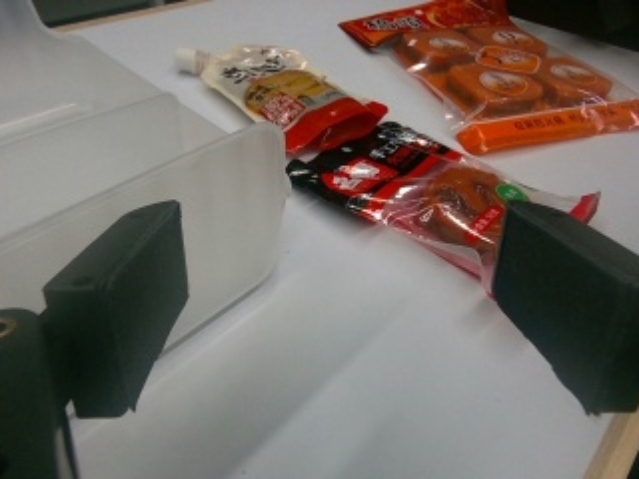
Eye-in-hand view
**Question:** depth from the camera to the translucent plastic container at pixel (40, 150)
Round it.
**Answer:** 18 cm

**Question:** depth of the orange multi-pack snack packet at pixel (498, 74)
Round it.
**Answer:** 36 cm

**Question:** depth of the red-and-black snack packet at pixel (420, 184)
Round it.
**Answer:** 25 cm

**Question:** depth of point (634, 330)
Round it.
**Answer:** 7 cm

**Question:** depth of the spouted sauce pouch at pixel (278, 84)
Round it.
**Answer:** 32 cm

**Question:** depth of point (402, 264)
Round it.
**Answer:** 23 cm

